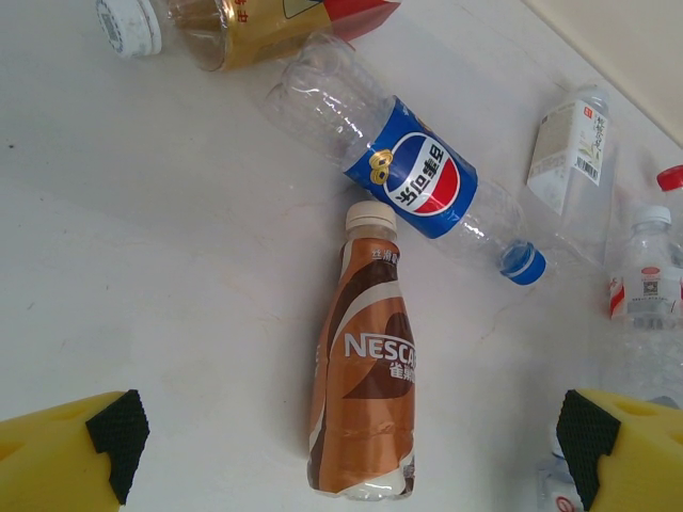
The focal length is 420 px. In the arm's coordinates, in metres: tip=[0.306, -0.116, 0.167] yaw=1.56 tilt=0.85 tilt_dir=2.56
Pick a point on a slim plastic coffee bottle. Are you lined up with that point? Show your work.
Slim plastic coffee bottle: pixel (361, 373)
Where the gripper would land, going straight down: (200, 380)
Error right in the image ≈ 0.065 m
Error up in the image ≈ 0.004 m
Image right, in the arm's axes = (cos(yaw), sin(yaw)) = (cos(1.56), sin(1.56)) = (0.011, 1.000)
Image up, in the arm's axes = (-sin(yaw), cos(yaw)) = (-1.000, 0.011)
Move = error right * image right + error up * image up = 0.065 * (0.011, 1.000) + 0.004 * (-1.000, 0.011) = (-0.003, 0.065) m
New position = tip + move = (0.306, -0.116) + (-0.003, 0.065) = (0.303, -0.051) m
Distance to move = sqrt((-0.003)^2 + 0.065^2) = 0.065 m
Lined up (within 0.02 m)? 0.065 >= 0.02, so no
